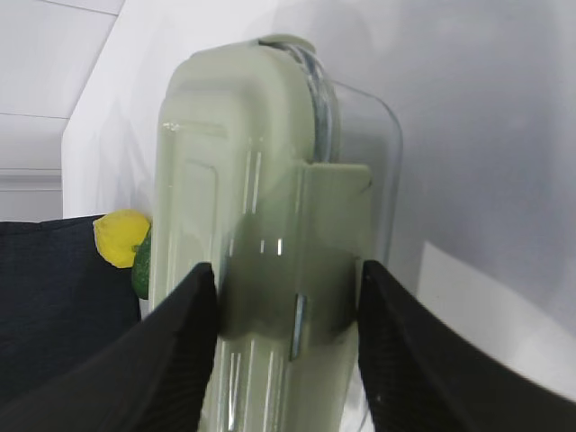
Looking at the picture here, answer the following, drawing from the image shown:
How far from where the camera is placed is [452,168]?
5.31 inches

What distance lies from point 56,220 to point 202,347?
413 millimetres

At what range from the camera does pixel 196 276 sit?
10.5 centimetres

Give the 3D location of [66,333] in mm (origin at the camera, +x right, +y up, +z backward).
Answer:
(-192, -115, -382)

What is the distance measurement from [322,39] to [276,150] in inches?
4.28

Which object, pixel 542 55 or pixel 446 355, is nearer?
pixel 446 355

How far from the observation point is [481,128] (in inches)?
4.97

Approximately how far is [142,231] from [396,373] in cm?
33.4

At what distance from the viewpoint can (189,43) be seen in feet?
1.054

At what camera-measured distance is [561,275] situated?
4.25 inches

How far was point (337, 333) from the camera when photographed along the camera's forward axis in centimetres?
11.1

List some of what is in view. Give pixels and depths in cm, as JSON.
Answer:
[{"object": "box", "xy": [270, 235], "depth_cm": 10.1}]

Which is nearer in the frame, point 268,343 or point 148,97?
point 268,343

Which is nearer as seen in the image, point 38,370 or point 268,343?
point 268,343

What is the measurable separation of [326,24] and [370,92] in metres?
0.043

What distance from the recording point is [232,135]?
4.23 inches

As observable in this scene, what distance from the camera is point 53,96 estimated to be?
714 mm

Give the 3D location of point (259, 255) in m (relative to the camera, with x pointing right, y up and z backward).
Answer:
(-0.007, -0.013, -0.103)
